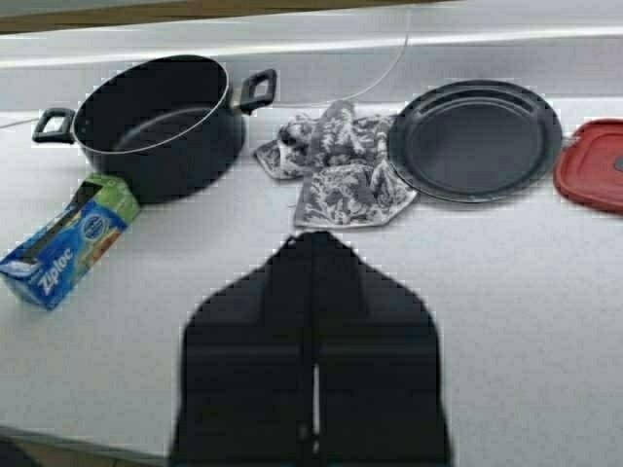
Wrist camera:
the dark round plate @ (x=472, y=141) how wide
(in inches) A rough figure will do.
Looks like 9 inches.
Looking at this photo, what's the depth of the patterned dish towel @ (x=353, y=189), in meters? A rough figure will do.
I'd estimate 0.78 meters.
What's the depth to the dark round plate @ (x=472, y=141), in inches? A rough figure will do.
Around 32 inches.
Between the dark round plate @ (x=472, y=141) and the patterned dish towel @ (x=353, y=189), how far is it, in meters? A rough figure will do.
Best guess: 0.17 meters.
